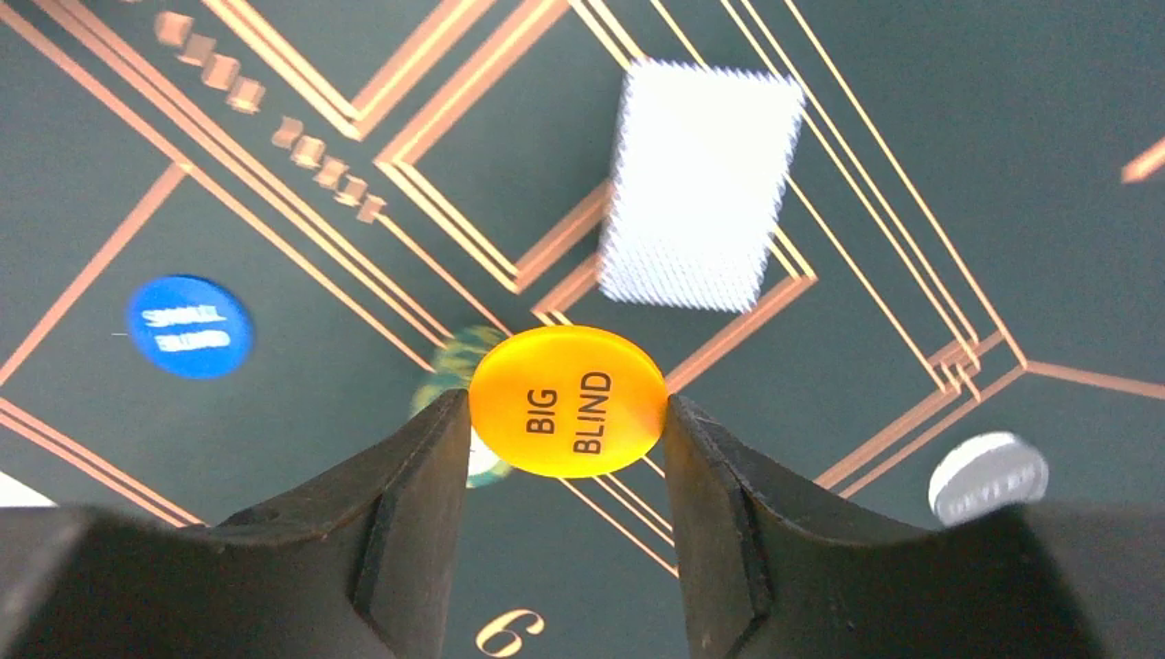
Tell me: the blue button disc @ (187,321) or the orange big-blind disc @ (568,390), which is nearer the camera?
Between the blue button disc @ (187,321) and the orange big-blind disc @ (568,390), the one that comes first in depth is the orange big-blind disc.

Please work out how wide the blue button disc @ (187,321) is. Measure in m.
The width of the blue button disc @ (187,321) is 0.053 m.

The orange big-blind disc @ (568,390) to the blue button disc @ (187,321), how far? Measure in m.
The distance from the orange big-blind disc @ (568,390) to the blue button disc @ (187,321) is 0.210 m.

